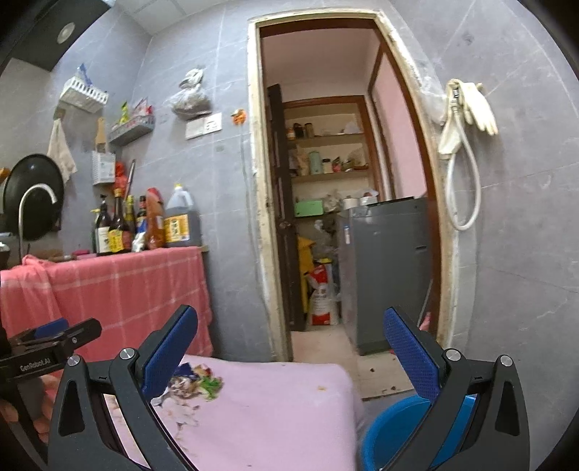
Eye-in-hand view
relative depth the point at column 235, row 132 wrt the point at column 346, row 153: -123 cm
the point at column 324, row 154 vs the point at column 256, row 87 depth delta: 127 cm
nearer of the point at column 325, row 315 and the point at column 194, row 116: The point at column 194, row 116
